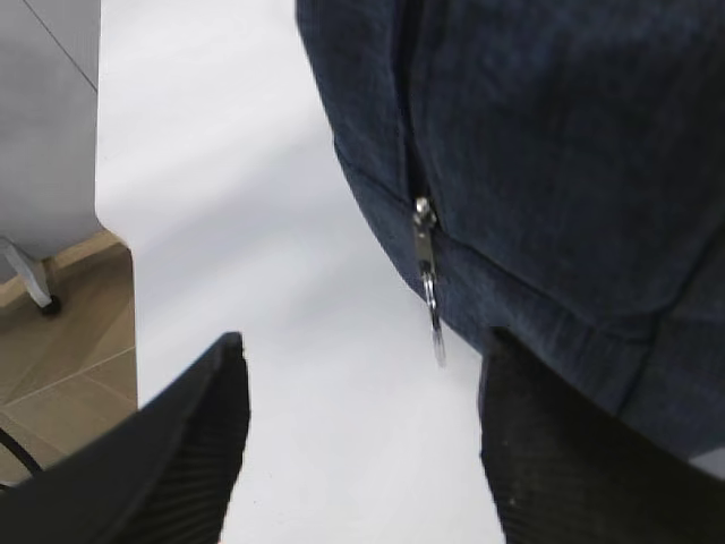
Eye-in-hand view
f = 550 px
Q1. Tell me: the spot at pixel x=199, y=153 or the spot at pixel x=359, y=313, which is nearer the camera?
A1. The spot at pixel x=359, y=313.

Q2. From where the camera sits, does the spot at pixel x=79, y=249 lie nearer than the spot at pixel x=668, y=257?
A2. No.

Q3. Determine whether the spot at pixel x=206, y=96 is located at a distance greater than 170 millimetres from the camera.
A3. Yes.

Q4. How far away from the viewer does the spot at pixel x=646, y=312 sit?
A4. Roughly 103 millimetres.

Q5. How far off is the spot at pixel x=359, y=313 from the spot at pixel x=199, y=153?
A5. Roughly 187 millimetres.

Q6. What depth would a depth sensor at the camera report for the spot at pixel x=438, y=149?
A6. Roughly 99 millimetres.

